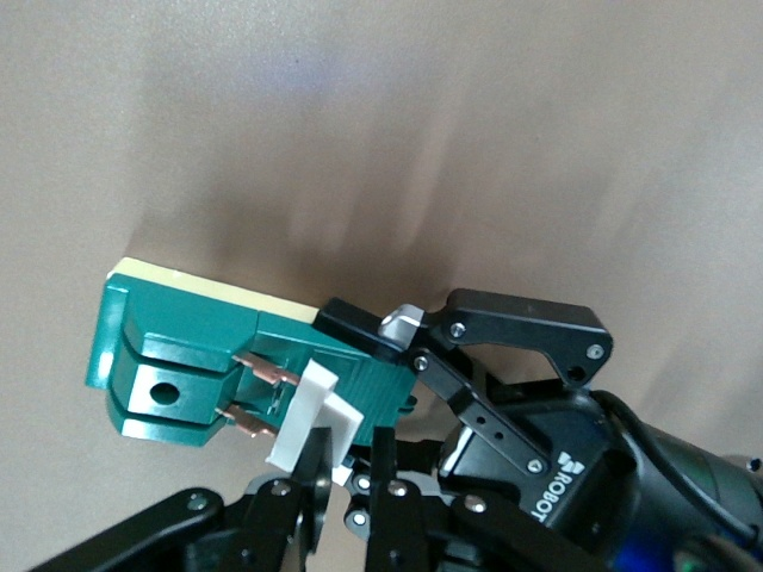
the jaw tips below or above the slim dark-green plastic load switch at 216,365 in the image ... below
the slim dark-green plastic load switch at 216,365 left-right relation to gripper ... left
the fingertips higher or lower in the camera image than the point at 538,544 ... higher
